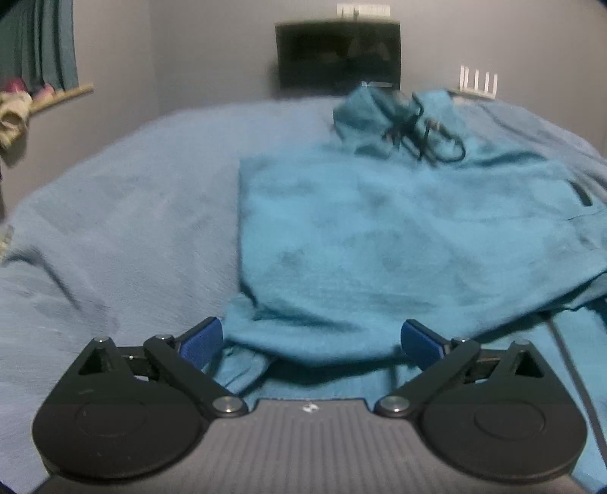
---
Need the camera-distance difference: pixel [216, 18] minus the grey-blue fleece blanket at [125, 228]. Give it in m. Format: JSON {"result_m": 1.15}
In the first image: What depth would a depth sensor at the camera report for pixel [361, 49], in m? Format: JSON {"result_m": 1.40}
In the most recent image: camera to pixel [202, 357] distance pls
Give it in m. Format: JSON {"result_m": 0.11}
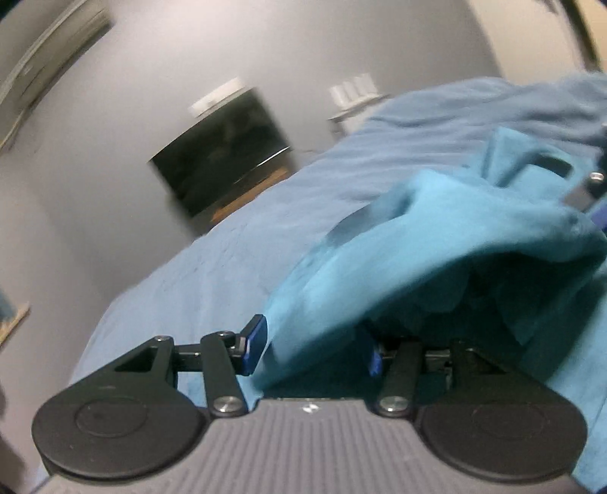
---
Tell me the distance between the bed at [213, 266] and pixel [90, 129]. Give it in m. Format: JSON {"result_m": 1.73}
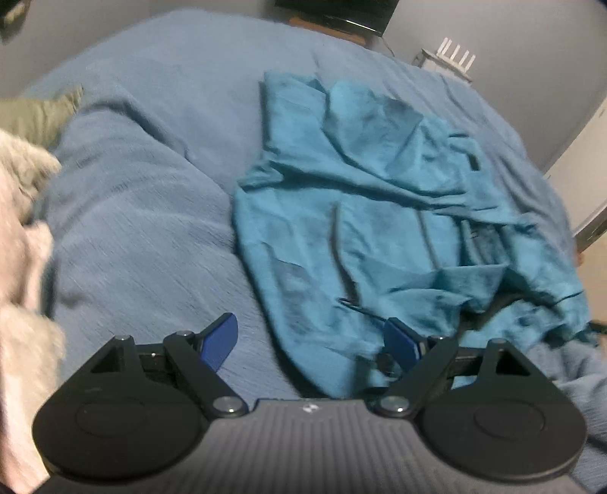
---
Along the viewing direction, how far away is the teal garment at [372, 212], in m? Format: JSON {"result_m": 0.43}
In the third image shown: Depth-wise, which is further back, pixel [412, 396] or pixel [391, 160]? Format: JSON {"result": "pixel [391, 160]"}
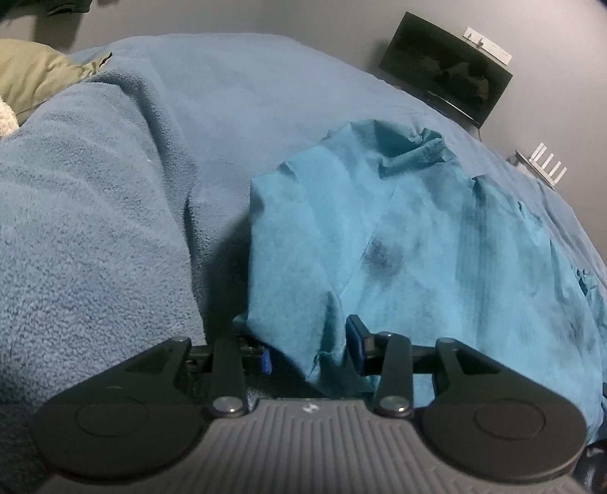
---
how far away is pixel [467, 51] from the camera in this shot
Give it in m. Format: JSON {"result_m": 1.18}
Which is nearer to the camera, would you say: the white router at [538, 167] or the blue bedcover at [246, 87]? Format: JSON {"result": "blue bedcover"}
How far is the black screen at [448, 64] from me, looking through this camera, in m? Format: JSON {"result_m": 1.29}
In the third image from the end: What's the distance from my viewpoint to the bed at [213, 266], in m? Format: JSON {"result_m": 0.63}
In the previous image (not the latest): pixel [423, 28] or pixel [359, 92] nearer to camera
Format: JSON {"result": "pixel [359, 92]"}
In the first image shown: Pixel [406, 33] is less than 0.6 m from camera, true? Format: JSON {"result": false}
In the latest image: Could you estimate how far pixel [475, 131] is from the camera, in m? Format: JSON {"result_m": 1.50}
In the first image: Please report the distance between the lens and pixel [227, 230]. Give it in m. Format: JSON {"result_m": 0.30}
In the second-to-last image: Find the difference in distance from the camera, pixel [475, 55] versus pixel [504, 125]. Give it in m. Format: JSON {"result_m": 0.61}
